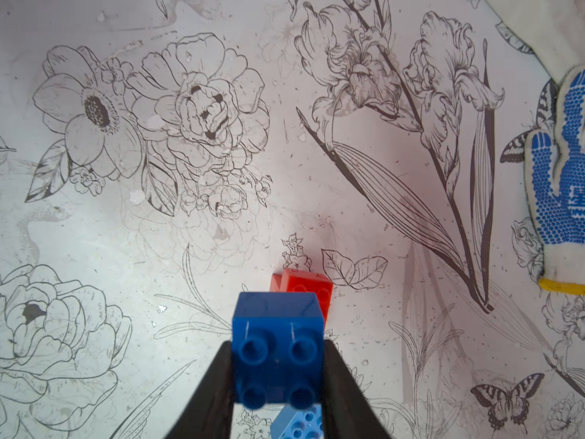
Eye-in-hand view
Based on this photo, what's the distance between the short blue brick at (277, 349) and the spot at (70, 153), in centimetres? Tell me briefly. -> Around 20.8 cm.
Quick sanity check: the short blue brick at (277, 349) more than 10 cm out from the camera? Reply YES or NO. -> NO
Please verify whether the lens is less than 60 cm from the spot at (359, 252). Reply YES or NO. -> YES
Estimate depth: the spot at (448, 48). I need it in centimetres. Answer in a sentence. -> It's about 23.7 cm away.
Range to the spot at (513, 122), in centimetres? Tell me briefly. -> 26.0 cm from the camera.
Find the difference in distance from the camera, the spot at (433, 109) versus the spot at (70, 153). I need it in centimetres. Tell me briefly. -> Around 6.3 cm deeper.
